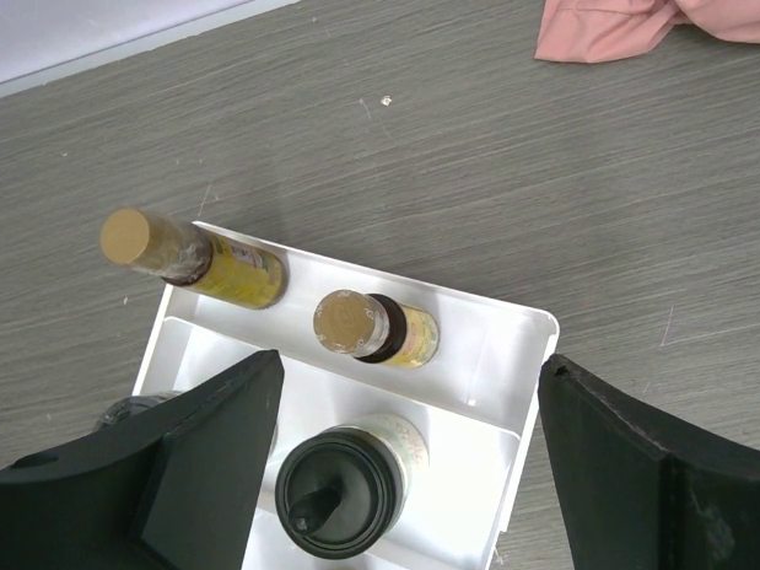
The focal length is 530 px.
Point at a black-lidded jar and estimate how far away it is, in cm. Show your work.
Location: (348, 473)
Endpoints: (309, 440), (394, 524)
Apparent size = sqrt((394 - 309)^2 + (524 - 440)^2) = 120 px
True size ≈ 5.9 cm
Distance from the camera = focal length * true size / apparent size = 530 * 5.9 / 120 = 26.1 cm
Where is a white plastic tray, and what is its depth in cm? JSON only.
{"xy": [467, 399], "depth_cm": 36.5}
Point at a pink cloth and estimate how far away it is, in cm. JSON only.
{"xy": [593, 31], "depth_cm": 36.5}
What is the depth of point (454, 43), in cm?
40.0
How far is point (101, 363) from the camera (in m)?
0.423
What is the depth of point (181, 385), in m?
0.405
